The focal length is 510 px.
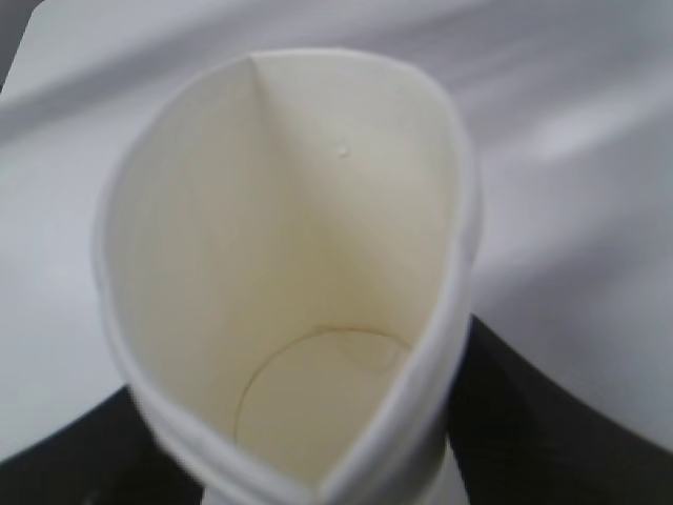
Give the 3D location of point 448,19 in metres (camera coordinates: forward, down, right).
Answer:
(0.319, -0.131, 0.067)

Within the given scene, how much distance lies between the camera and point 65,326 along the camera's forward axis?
242mm

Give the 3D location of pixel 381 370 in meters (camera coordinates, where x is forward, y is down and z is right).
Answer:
(0.166, 0.044, 0.014)

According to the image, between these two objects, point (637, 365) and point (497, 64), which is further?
point (497, 64)

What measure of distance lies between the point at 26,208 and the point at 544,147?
29.9 centimetres

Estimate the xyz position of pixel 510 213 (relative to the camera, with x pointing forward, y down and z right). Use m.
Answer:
(0.209, -0.008, 0.069)

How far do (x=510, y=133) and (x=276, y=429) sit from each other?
0.166 m

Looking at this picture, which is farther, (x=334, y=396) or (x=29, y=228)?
(x=29, y=228)

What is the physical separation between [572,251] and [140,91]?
0.320 m

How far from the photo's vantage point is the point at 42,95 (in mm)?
432

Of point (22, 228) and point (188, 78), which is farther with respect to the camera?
point (188, 78)

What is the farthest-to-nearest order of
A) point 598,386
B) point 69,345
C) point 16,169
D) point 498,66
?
point 16,169 → point 498,66 → point 69,345 → point 598,386

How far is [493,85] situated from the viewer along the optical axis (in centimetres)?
26.5

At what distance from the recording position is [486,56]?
28.2 cm

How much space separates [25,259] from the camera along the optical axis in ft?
0.941

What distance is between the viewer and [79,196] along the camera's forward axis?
31.2 cm

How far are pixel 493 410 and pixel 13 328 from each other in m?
0.251

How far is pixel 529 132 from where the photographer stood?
0.235 m

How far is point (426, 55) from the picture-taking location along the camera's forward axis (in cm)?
30.0

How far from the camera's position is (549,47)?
270mm

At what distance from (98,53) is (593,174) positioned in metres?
0.419

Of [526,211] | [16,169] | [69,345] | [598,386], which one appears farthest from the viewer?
[16,169]

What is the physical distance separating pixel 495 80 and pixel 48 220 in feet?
0.865
